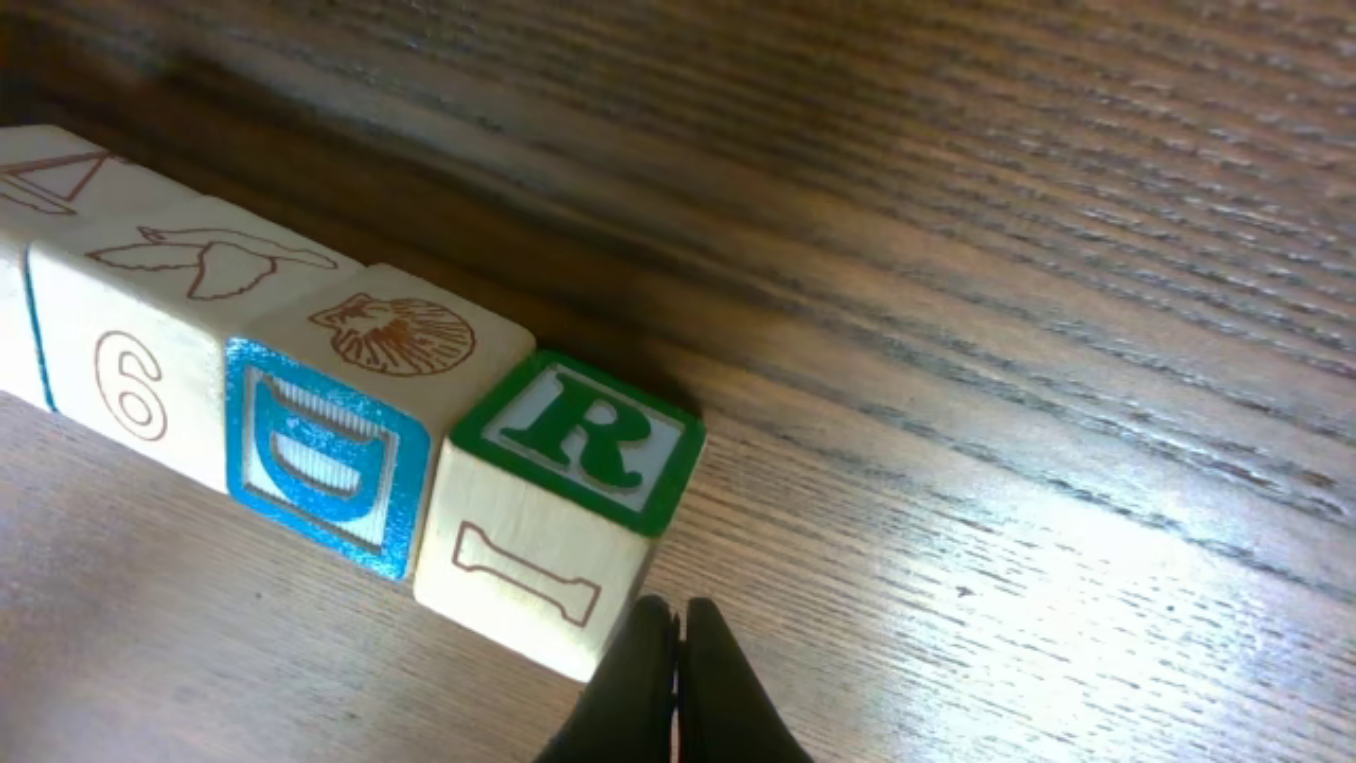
With the bone-marked block at <566, 463> as the fixed target, is the snail-like drawing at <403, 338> moved down or up in the image?
a) up
b) down
Answer: b) down
Is the bone-marked block at <566, 463> narrow enough to fit between the fingers when they open to 4cm?
a) No
b) Yes
Answer: b) Yes
